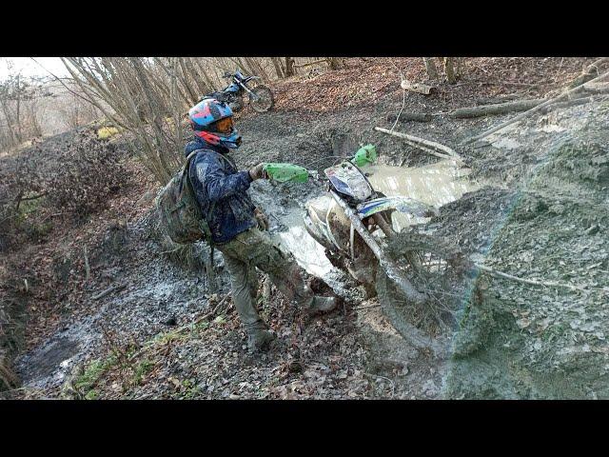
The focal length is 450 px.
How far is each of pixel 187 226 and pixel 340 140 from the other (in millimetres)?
6575

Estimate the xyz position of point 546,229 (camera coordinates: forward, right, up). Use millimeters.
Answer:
(4801, 2575, -15)

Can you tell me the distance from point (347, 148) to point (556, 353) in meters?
7.15

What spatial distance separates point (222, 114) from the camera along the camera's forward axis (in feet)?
12.9

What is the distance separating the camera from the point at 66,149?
44.7ft

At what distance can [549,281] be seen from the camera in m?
4.07

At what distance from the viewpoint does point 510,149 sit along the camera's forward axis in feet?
23.9

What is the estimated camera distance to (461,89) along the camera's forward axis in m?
10.4

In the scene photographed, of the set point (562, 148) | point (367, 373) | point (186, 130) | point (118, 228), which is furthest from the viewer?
point (186, 130)

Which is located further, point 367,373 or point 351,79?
point 351,79

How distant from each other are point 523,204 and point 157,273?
5.56 metres

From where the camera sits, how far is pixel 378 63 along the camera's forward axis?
48.2ft

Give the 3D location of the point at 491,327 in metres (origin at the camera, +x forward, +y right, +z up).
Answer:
(3.65, 1.51, -0.80)

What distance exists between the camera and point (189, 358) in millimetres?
4559

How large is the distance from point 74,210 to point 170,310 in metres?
4.81

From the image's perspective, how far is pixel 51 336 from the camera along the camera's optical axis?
22.3ft

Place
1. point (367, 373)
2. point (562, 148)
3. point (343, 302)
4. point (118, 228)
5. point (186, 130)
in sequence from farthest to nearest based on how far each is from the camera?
point (186, 130)
point (118, 228)
point (562, 148)
point (343, 302)
point (367, 373)

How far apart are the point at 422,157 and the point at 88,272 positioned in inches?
250

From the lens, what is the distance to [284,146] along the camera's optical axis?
10148 millimetres

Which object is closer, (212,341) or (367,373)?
(367,373)

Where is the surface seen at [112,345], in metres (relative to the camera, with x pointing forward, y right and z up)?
(5.16, -2.19, -1.33)

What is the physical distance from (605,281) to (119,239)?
7.49 metres

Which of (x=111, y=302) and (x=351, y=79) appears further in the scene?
(x=351, y=79)
